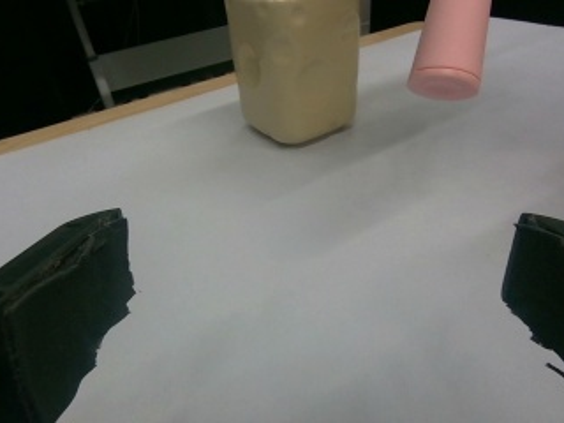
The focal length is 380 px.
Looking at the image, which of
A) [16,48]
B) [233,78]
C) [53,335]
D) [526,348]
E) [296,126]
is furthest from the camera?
[16,48]

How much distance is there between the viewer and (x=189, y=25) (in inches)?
64.34

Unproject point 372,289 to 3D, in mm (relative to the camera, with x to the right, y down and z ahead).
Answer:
(46, 40, 195)

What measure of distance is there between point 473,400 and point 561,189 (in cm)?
17.1

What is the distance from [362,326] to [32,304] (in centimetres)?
14.7

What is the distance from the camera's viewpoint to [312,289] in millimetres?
199

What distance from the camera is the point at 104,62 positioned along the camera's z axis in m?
1.54

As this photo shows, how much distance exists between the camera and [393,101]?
1.234 ft

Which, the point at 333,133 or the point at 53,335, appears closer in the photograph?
the point at 53,335

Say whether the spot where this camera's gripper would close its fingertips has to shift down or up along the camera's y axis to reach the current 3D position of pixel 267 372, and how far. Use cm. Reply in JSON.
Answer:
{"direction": "down", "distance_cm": 6.2}

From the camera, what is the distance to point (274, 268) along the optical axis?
21.2 centimetres

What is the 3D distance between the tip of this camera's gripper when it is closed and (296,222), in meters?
0.13

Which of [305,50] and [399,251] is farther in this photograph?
[305,50]

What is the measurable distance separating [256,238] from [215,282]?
40mm

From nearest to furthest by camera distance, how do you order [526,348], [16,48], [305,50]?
[526,348]
[305,50]
[16,48]

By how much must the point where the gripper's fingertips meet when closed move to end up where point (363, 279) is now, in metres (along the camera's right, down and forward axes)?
(0.034, 0.028, 0.088)

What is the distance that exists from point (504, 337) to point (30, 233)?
0.932 feet

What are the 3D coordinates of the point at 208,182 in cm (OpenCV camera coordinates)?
(-5.5, -2.2, 28.8)

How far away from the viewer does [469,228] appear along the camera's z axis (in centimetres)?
22.6

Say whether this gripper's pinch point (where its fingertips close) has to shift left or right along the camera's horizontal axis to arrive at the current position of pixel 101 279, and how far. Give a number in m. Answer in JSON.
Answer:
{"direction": "left", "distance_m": 0.046}

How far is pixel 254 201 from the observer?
0.26 m

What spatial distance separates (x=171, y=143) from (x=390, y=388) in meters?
0.27

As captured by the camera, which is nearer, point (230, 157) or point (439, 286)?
point (439, 286)

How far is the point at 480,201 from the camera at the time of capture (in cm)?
24.4

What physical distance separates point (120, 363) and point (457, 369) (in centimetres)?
14.8

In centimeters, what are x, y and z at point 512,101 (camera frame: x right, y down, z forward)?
(21.5, -10.3, 35.7)

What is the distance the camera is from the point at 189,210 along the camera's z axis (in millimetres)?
262
